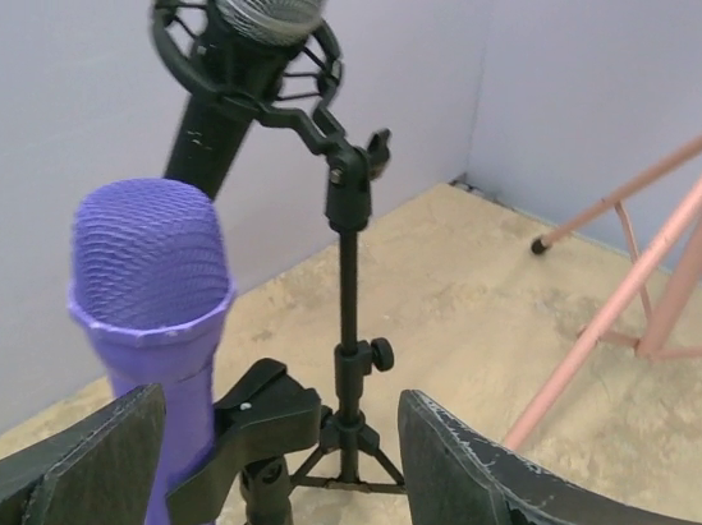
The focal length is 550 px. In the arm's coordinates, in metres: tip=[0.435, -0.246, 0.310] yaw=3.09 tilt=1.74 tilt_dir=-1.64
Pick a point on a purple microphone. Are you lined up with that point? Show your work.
Purple microphone: at (151, 296)
Where the gripper would land, going straight down: below the image
Gap right in the image: about -0.035 m
Gap up in the image: about 0.022 m
Image right, in the arm's axes = (cos(yaw), sin(yaw)) = (cos(3.09), sin(3.09)) = (-0.999, 0.052)
Image up, in the arm's axes = (-sin(yaw), cos(yaw)) = (-0.052, -0.999)
Move = gap right * image right + gap up * image up = -0.035 * (-0.999, 0.052) + 0.022 * (-0.052, -0.999) = (0.034, -0.024) m
Target = tip + move = (0.435, -0.246) + (0.034, -0.024) = (0.469, -0.270) m
Length of the move = sqrt(0.034^2 + (-0.024)^2) = 0.042 m
Lined up (within 0.02 m)? 0.042 >= 0.02, so no
